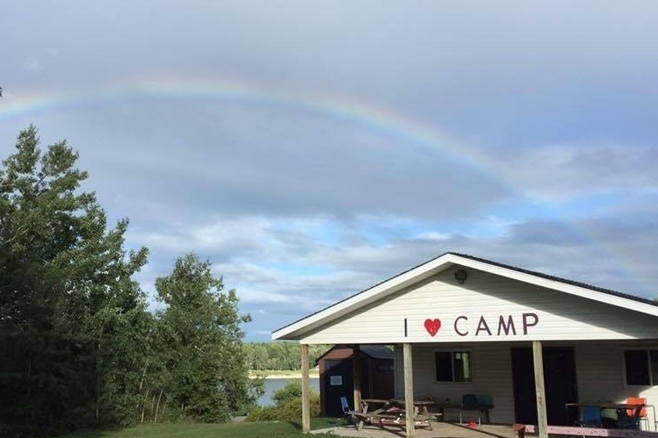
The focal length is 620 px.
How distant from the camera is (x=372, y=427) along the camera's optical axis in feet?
56.6

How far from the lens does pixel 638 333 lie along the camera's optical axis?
1232 centimetres

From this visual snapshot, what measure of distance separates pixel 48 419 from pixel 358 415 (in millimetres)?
10672

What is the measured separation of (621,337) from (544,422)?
7.71 ft

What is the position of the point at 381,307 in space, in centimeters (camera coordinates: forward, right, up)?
(1589, 135, -228)

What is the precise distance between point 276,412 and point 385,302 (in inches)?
366

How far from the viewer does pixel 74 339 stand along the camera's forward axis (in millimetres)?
20912

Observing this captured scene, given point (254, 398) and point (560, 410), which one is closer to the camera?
point (560, 410)

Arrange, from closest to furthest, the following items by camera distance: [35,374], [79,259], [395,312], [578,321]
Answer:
1. [578,321]
2. [395,312]
3. [35,374]
4. [79,259]

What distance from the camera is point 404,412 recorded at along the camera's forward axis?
56.9 feet

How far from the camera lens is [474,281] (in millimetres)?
14543

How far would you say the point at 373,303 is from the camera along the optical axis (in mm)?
16073

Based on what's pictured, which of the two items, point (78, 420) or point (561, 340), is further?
point (78, 420)

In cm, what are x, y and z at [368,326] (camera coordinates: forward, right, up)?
(1595, 102, -279)

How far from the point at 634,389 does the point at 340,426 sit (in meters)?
7.90

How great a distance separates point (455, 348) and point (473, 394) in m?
1.41

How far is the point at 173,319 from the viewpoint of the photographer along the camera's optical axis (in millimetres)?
25043

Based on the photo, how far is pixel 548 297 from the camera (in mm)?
13444

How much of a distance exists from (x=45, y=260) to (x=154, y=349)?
5552mm

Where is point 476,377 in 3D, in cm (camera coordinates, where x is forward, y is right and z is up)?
(1786, 425, -458)

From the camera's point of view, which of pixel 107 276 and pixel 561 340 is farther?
pixel 107 276

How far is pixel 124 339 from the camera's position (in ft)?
77.0

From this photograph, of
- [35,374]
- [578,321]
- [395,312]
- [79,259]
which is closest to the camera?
[578,321]
